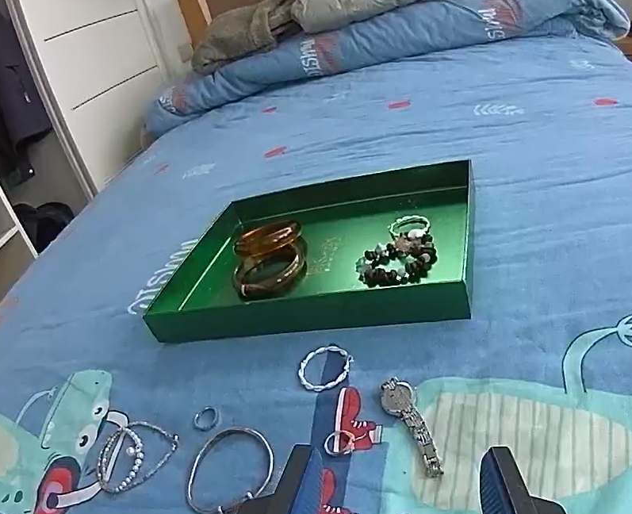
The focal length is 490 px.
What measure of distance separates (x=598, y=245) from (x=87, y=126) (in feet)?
5.86

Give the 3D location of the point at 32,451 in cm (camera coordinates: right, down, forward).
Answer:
(-30.1, 18.1, 41.4)

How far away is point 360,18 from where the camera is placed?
4.441 feet

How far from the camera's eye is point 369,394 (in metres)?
0.32

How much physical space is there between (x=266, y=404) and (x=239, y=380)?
4.2cm

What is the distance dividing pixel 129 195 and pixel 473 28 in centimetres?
102.1

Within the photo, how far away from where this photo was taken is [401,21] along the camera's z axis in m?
1.32

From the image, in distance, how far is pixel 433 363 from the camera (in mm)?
318

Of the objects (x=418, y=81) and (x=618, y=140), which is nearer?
(x=618, y=140)

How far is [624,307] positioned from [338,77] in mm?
1226

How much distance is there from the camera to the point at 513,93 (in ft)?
2.63

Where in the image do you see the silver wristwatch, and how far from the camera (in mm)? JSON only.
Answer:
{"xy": [413, 424], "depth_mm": 284}

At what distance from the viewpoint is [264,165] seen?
0.82 metres

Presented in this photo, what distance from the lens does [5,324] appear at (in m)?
0.74

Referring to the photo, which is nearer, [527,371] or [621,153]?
[527,371]

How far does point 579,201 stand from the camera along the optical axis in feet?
1.40

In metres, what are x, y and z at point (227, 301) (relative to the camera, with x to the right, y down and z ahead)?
(-0.089, 0.042, 0.480)

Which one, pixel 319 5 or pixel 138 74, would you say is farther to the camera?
pixel 138 74
